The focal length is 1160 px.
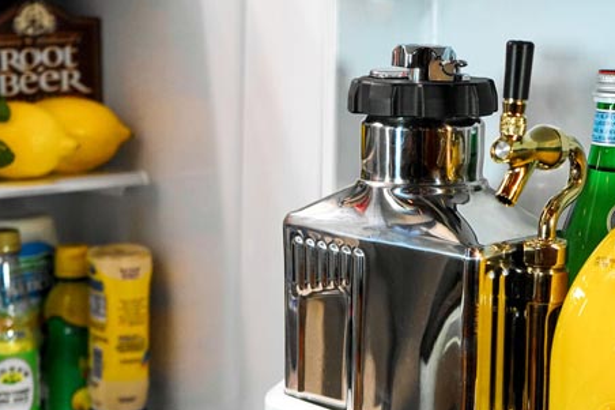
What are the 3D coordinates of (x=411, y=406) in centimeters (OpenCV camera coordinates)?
(8, 15, 84)

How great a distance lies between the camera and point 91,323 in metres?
1.48

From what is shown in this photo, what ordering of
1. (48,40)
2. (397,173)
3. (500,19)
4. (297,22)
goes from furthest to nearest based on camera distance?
(48,40)
(297,22)
(500,19)
(397,173)

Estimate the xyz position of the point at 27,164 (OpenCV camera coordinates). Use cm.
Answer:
(-33, -5, 140)

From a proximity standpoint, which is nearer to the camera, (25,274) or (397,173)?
(397,173)

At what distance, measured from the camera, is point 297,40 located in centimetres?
127

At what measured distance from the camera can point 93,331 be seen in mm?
1469

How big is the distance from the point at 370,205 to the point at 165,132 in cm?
67

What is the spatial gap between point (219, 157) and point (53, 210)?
0.40 metres

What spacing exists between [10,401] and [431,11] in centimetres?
70

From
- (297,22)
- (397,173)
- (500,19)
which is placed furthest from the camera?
(297,22)

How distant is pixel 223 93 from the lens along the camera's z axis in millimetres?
1379

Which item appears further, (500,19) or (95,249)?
(95,249)

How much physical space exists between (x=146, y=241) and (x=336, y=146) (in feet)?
1.68

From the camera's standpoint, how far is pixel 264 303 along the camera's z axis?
1.35 m

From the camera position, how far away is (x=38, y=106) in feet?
4.75

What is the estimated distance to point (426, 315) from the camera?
824 mm

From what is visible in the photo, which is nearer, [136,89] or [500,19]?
[500,19]

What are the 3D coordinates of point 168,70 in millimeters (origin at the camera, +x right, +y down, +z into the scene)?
(-173, -168, 1473)

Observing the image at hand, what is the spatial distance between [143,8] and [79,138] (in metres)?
0.19

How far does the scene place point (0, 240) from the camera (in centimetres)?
143

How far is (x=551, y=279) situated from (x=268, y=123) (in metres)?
0.56

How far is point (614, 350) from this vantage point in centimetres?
74
